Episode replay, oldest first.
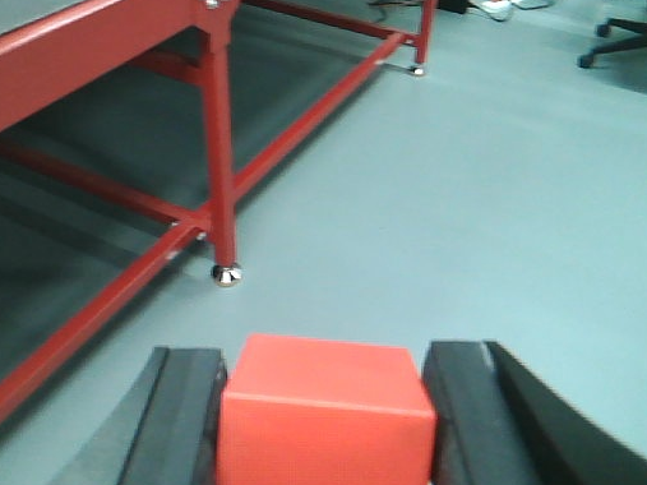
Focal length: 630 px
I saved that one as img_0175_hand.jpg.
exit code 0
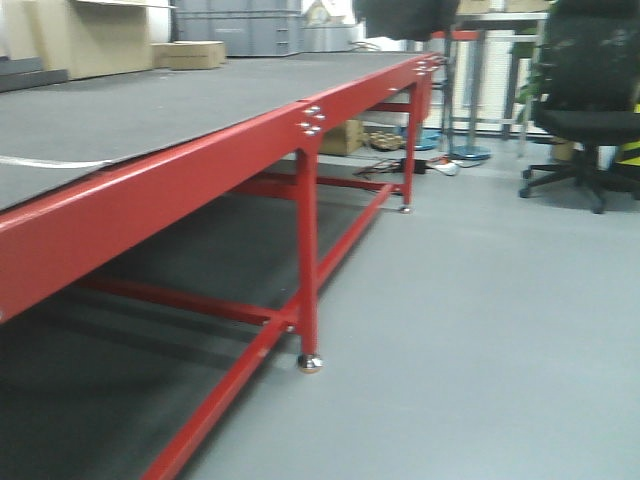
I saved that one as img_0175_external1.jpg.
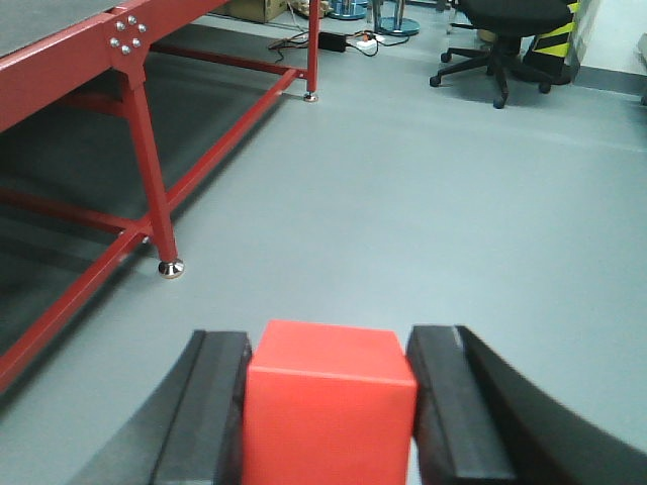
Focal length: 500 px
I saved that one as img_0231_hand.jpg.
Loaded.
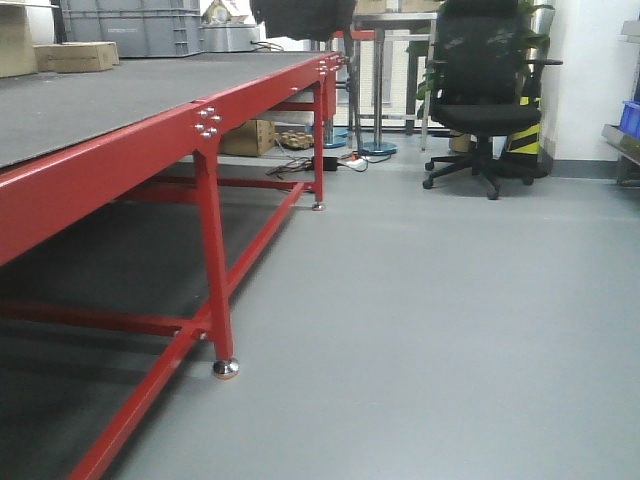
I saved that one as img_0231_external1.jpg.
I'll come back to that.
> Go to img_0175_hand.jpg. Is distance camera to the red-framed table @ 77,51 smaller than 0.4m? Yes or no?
No.
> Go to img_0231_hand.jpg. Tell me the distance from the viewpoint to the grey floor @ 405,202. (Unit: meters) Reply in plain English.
Somewhere near 1.93m.
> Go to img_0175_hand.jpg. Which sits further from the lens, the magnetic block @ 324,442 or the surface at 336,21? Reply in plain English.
That would be the surface at 336,21.
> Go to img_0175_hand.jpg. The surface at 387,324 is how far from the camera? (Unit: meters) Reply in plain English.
About 1.50m from the camera.
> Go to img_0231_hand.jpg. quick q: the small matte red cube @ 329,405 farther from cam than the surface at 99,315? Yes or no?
No.
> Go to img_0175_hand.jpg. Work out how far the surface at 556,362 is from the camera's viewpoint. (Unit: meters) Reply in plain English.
Estimated at 1.44m.
